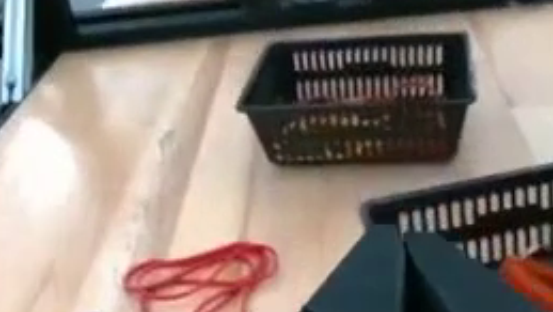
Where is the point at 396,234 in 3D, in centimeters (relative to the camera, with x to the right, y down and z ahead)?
(1.8, 1.1, 10.1)

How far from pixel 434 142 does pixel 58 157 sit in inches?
11.29

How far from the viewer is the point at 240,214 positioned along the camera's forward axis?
1.465 ft

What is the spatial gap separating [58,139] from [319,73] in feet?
0.708

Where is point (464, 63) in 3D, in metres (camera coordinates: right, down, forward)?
(0.132, -0.065, 0.474)

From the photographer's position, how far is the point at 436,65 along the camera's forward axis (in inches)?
20.54

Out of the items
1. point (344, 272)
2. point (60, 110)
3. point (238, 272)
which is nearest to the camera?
point (344, 272)

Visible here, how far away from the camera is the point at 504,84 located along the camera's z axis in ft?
1.788

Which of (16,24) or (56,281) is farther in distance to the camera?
(16,24)

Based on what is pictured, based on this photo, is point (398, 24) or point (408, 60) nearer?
point (408, 60)

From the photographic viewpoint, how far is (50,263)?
0.433 metres

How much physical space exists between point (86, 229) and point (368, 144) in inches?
7.58

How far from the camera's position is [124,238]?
44.3cm

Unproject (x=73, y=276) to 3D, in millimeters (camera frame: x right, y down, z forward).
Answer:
(-118, 71, 417)

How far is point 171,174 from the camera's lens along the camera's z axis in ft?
1.638

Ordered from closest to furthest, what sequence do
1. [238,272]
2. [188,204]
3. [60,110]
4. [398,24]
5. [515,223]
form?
[515,223] → [238,272] → [188,204] → [60,110] → [398,24]

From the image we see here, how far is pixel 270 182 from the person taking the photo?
473mm

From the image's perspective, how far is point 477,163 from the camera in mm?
457

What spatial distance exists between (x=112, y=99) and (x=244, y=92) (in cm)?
19.4

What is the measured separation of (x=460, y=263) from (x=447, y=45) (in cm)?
44.9

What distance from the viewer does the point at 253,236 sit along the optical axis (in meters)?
0.425

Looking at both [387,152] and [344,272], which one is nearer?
[344,272]

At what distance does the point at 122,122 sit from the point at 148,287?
0.712ft
